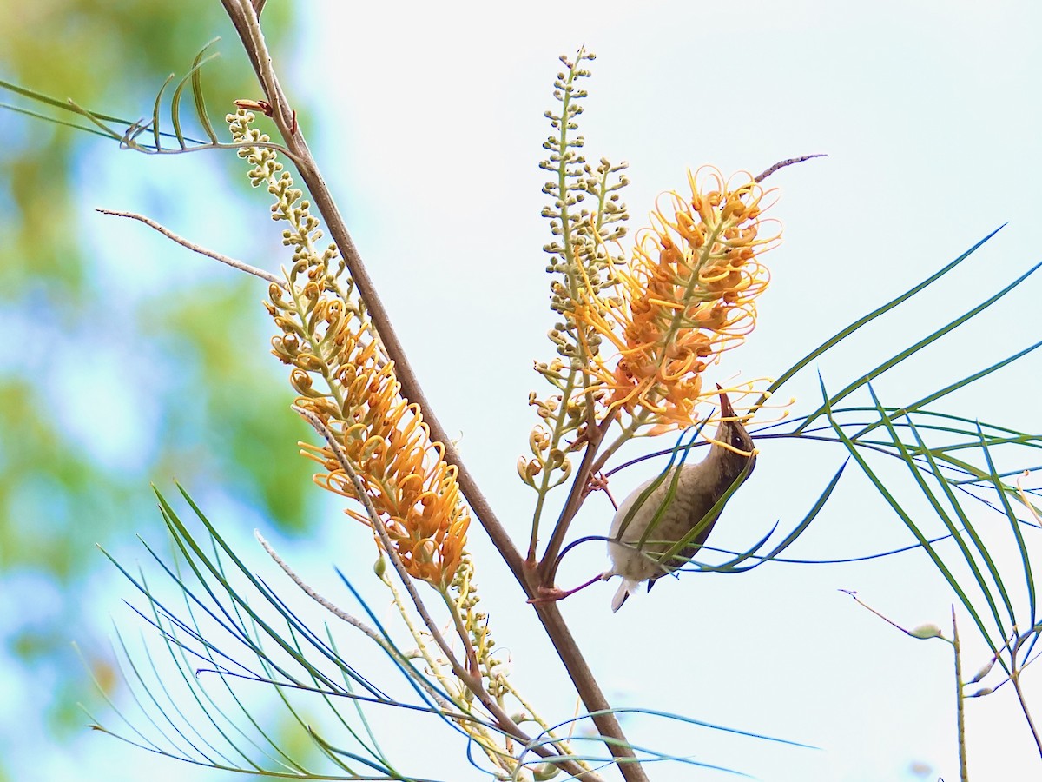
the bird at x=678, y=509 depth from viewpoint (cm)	41
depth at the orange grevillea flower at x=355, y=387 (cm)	36
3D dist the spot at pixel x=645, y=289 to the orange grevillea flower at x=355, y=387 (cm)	7
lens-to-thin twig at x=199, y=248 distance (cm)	39
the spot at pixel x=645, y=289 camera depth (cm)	37
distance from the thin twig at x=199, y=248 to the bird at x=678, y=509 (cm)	14
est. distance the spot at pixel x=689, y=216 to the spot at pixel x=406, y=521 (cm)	10
